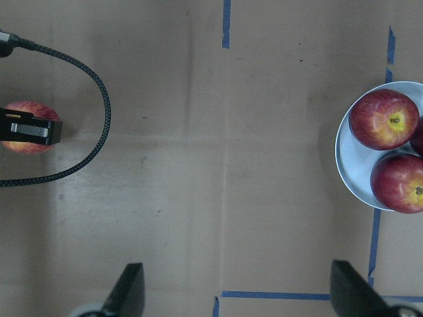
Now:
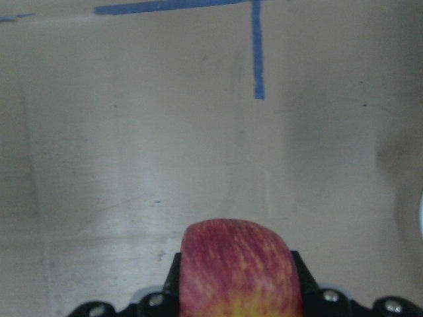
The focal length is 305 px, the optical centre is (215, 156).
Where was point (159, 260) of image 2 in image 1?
[142, 162]
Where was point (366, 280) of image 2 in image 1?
[292, 192]
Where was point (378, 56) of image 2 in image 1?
[314, 26]
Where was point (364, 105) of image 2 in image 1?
[301, 60]
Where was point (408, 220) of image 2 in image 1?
[326, 149]
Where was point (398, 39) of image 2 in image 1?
[329, 14]
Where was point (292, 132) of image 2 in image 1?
[247, 75]
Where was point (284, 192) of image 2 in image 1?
[238, 120]
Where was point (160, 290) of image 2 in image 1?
on the gripper
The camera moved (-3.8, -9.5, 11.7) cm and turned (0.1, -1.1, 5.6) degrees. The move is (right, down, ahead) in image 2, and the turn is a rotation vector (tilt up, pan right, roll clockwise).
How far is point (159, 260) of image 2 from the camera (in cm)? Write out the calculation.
Match in image 1: (142, 162)
Lens distortion: small
With the camera's turn undone = (142, 162) rotated by (-0.1, 1.1, -5.6) degrees = (149, 169)
Disparity in y = 169 - 260 = -91 px
Pixels from centre = 169 - 156 = 13 px
Depth = (focal length · move down - pixels from centre · move ahead) / disparity = (305 · (-9.5) - 13 · 11.7) / (-91) = (-2897.5 - 152.1) / (-91) = -3049.6 / (-91) = 33.5 cm
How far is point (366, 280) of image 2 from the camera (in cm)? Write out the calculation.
Match in image 1: (292, 192)
Lens distortion: small
With the camera's turn undone = (292, 192) rotated by (-0.1, 1.1, -5.6) degrees = (301, 185)
Disparity in y = 185 - 280 = -95 px
Pixels from centre = 185 - 156 = 29 px
Depth = (focal length · move down - pixels from centre · move ahead) / disparity = (305 · (-9.5) - 29 · 11.7) / (-95) = (-2897.5 - 339.3) / (-95) = -3236.8 / (-95) = 34.1 cm
